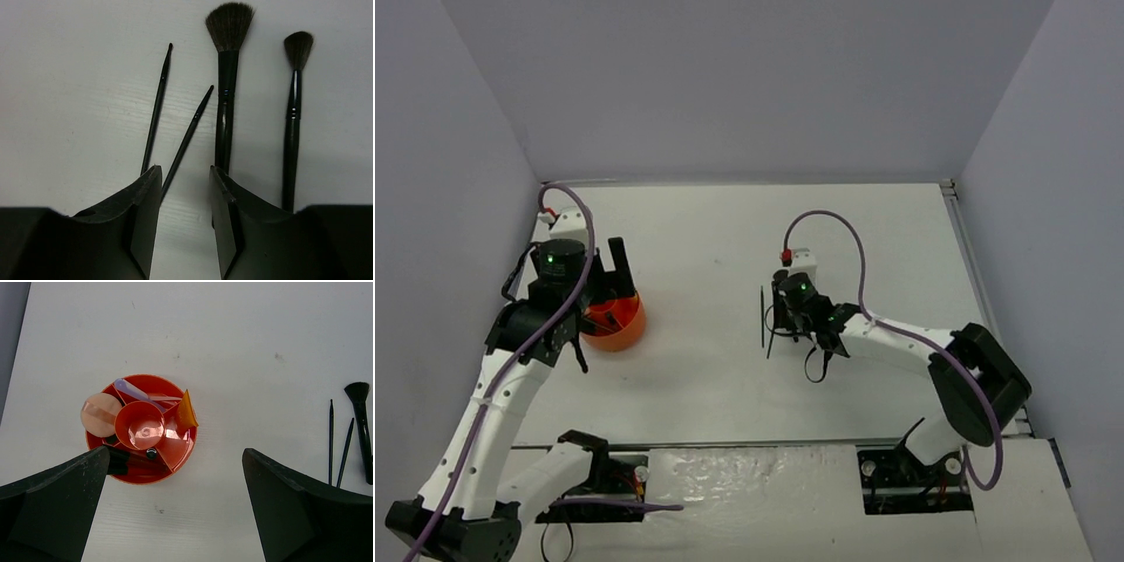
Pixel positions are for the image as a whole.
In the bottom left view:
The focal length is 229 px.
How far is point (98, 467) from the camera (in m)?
0.133
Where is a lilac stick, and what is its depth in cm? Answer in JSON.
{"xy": [135, 392], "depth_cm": 31.6}
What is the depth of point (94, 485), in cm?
12.7
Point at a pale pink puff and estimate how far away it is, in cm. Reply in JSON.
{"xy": [97, 412], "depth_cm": 29.1}
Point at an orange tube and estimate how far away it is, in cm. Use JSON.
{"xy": [186, 410], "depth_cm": 27.2}
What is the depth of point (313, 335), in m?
0.445
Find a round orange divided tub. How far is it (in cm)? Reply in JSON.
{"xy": [185, 450], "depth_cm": 30.9}
